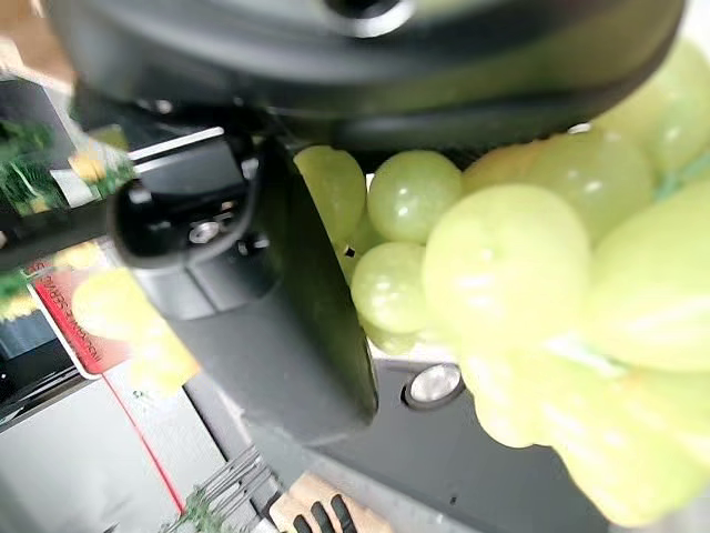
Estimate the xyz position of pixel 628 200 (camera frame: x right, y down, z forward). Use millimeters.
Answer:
(50, -14, 61)

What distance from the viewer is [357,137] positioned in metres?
0.062

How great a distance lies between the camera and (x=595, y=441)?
0.207 feet

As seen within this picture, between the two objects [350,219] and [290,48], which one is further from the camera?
[350,219]

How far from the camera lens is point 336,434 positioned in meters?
0.100

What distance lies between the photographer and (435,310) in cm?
6.8

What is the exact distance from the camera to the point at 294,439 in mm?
97

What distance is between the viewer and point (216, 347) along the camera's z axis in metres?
0.064

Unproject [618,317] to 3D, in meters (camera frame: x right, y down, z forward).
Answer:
(0.042, 0.007, 0.053)

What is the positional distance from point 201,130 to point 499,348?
2.55 inches

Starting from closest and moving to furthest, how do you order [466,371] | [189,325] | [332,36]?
1. [332,36]
2. [189,325]
3. [466,371]

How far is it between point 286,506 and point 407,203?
105.4cm

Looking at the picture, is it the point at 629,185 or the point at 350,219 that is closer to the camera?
the point at 629,185

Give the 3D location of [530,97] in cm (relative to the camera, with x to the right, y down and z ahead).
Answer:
(2.7, -2.7, 5.1)

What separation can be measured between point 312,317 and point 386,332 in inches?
0.95

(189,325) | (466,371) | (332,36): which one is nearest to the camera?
(332,36)

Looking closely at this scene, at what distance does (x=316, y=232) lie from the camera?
0.236ft

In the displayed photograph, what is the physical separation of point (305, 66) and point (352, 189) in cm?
4.5

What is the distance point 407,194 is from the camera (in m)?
0.077

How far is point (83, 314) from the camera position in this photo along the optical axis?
3.47 inches

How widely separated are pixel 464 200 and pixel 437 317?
25 millimetres

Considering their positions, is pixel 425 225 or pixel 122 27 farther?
pixel 425 225
